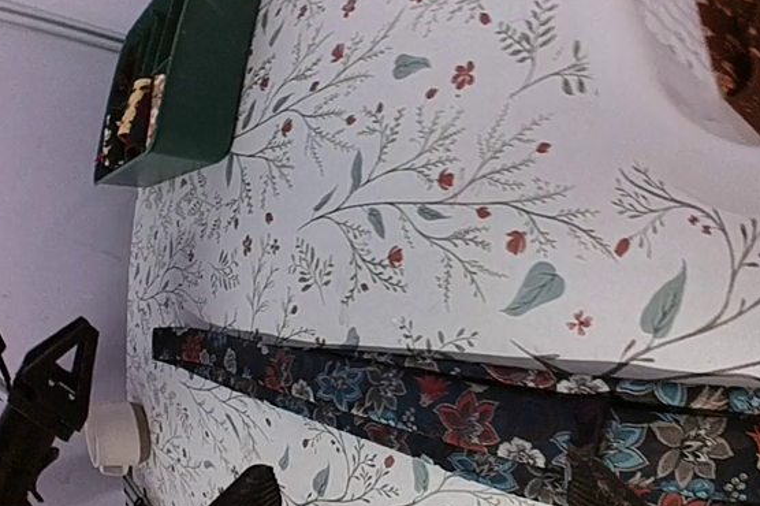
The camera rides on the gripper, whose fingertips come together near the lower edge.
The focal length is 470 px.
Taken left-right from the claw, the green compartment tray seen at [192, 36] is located two hundred nine millimetres left.
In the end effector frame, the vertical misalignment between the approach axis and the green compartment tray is one hundred six millimetres up.
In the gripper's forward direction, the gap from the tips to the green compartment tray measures three hundred fifty-five millimetres.
